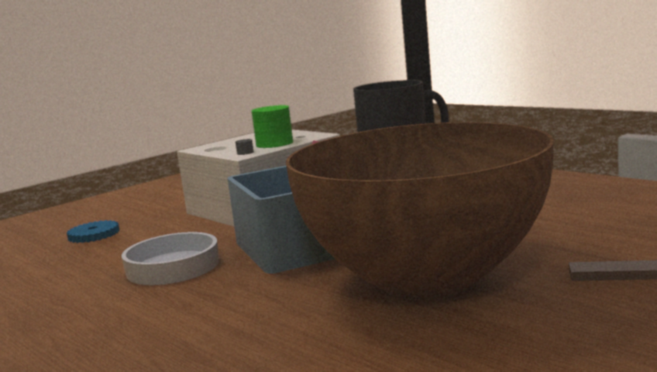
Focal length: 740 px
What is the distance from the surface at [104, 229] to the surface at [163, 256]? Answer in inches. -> 4.7
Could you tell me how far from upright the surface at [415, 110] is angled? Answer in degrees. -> 0
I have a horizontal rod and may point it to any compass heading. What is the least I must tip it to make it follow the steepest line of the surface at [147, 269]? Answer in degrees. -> 89
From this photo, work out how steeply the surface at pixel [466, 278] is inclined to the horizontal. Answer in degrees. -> 45
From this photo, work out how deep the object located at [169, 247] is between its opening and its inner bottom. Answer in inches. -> 0.6
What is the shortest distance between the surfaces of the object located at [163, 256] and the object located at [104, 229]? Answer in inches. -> 4.0
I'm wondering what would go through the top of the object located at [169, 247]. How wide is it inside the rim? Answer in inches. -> 2.9
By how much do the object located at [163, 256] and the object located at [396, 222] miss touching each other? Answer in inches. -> 4.3
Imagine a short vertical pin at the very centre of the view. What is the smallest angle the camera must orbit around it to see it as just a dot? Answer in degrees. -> 76
